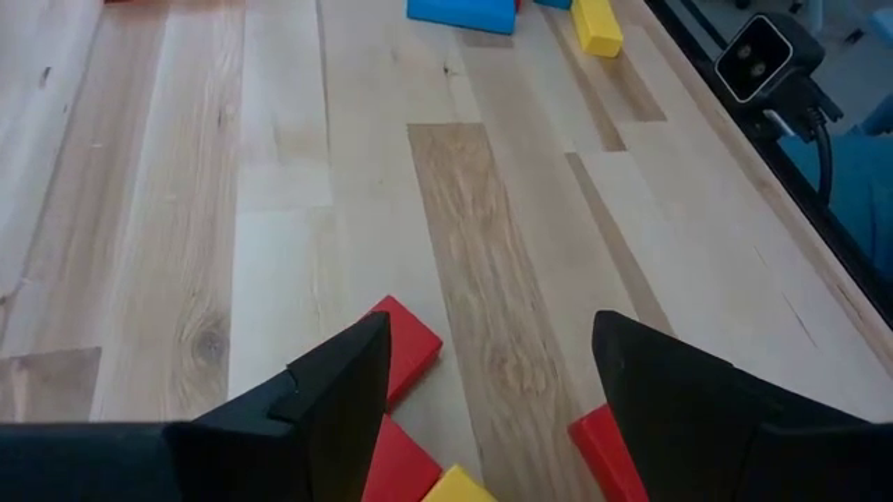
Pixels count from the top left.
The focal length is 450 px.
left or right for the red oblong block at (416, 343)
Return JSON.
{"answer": "left"}
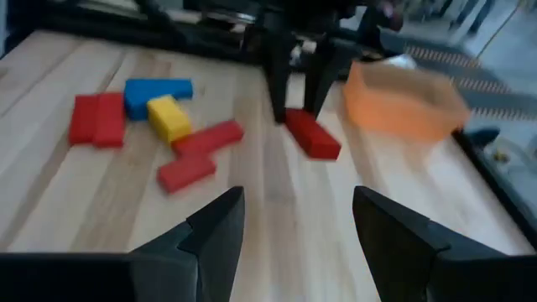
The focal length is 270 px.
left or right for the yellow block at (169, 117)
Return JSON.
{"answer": "left"}
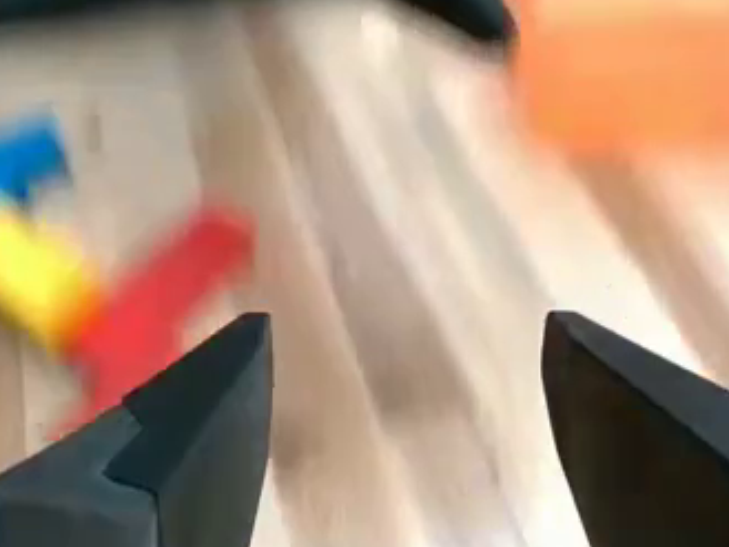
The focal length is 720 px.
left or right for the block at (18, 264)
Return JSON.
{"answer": "left"}
